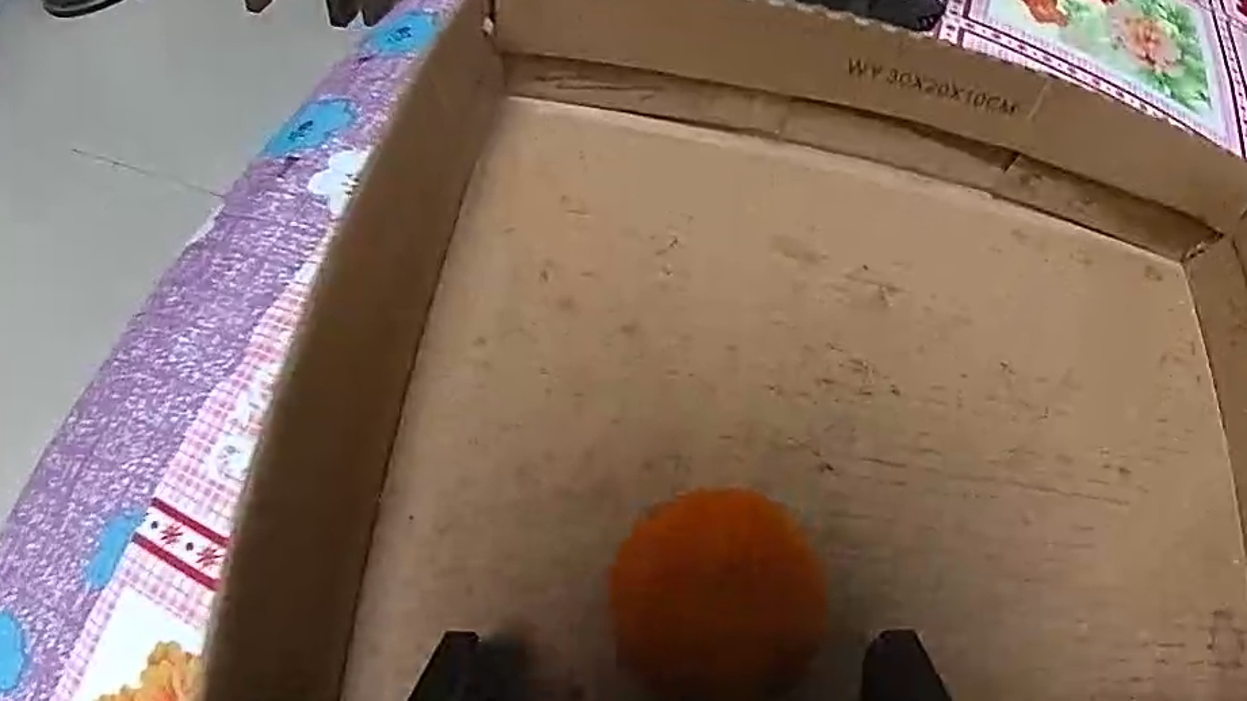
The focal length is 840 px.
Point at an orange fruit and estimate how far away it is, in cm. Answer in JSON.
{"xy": [715, 589], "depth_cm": 11.5}
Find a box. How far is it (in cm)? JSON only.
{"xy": [654, 241], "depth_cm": 17.3}
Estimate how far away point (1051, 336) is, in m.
0.181
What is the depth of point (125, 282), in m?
1.009
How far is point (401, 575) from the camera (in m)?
0.136
